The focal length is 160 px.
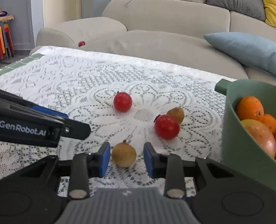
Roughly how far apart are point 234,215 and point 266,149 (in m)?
0.140

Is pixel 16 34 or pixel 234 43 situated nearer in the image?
pixel 234 43

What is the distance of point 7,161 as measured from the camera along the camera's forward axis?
0.515ft

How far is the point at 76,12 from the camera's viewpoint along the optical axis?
245.8 centimetres

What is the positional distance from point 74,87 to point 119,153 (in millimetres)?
213

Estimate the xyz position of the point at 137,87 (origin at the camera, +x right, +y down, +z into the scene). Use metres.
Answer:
(-0.001, -0.049, 0.334)

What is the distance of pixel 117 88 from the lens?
33.0 centimetres

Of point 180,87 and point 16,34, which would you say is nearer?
point 180,87

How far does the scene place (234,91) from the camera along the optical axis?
18.8 centimetres

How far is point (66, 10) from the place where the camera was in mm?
2229

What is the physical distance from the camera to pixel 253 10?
828 mm

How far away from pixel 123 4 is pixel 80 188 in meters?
1.376

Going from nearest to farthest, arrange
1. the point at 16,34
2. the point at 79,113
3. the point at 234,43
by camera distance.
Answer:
the point at 79,113
the point at 234,43
the point at 16,34

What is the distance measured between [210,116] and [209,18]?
3.356 feet

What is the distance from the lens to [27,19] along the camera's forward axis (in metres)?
1.651

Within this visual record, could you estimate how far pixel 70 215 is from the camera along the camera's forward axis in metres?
0.043

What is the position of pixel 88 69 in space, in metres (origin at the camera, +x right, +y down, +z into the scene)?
(-0.127, -0.112, 0.411)
